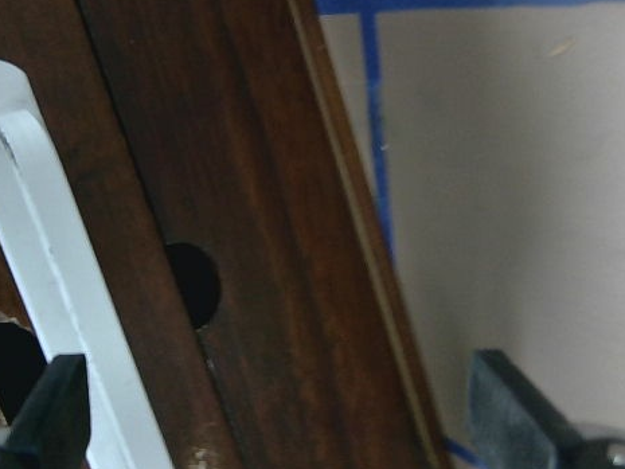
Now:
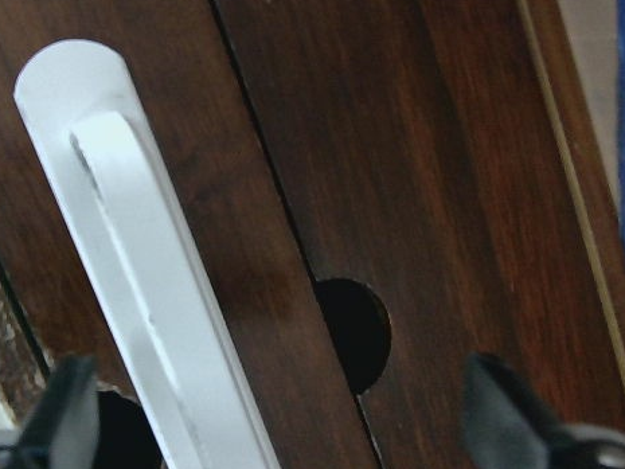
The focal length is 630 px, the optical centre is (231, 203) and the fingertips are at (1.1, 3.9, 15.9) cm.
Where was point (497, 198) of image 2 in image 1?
[294, 190]
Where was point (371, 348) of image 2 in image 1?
[205, 294]
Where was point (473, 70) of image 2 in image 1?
[276, 100]
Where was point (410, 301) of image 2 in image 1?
[234, 261]
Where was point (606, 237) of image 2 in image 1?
[369, 220]
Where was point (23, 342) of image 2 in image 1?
out of view
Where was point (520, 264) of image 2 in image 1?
[311, 237]
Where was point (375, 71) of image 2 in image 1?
[207, 97]
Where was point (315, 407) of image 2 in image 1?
[166, 338]
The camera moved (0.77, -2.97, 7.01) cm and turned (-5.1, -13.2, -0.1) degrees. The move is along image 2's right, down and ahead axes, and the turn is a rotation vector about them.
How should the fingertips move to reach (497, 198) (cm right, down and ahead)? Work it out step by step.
In image 1: (294, 190)
Lens distortion: small
Corrected for the turn = (294, 190) rotated by (5.1, 13.2, 0.1) degrees = (448, 131)
Disparity in y = 131 − 198 = -67 px
Pixels from centre = 131 − 203 = -72 px
Depth = (focal length × move down − pixels from centre × move ahead) ÷ disparity = (630 × (-2.97) − (-72) × 7.01) ÷ (-67) = (-1871.1 − (-504.72)) ÷ (-67) = -1366.38 ÷ (-67) = 20.4 cm
Right of the camera = (x − centre x) × depth ÷ focal length = (497 − 231) × 20.4 ÷ 630 = 8.6 cm
Down from the camera = (y − centre y) × depth ÷ focal length = (198 − 203) × 20.4 ÷ 630 = -0.2 cm
Offset = (right, down, depth) − fingertips = (8.6, -0.2, 20.4) − (1.1, 3.9, 15.9) = (7.5, -4.1, 4.5) cm
Between the fingers? no
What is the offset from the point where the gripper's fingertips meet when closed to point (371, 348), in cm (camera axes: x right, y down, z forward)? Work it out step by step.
In image 1: (205, 294)
Lens distortion: small
Corrected for the turn = (205, 294) rotated by (5.1, 13.2, 0.1) degrees = (351, 238)
Disparity in y = 238 − 348 = -110 px
Pixels from centre = 238 − 203 = 35 px
Depth = (focal length × move down − pixels from centre × move ahead) ÷ disparity = (630 × (-2.97) − 35 × 7.01) ÷ (-110) = (-1871.1 − 245.35) ÷ (-110) = -2116.45 ÷ (-110) = 19.2 cm
Right of the camera = (x − centre x) × depth ÷ focal length = (371 − 231) × 19.2 ÷ 630 = 4.3 cm
Down from the camera = (y − centre y) × depth ÷ focal length = (348 − 203) × 19.2 ÷ 630 = 4.4 cm
Offset = (right, down, depth) − fingertips = (4.3, 4.4, 19.2) − (1.1, 3.9, 15.9) = (3.2, 0.5, 3.3) cm
Between the fingers? no
